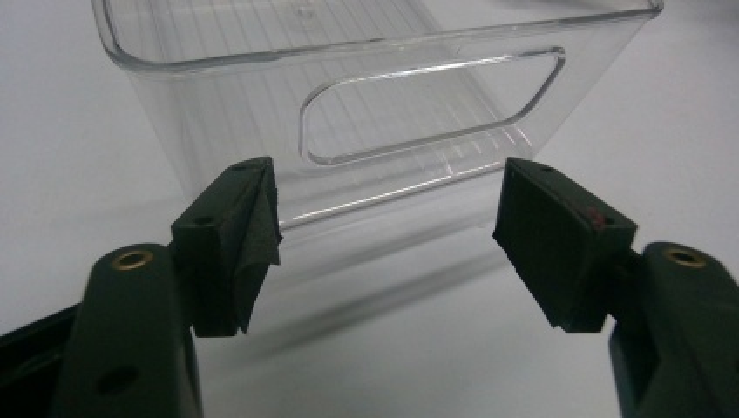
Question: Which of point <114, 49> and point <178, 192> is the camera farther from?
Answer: point <178, 192>

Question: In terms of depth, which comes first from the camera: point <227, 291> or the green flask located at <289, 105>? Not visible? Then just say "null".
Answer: null

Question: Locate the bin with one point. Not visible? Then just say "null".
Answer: <375, 112>

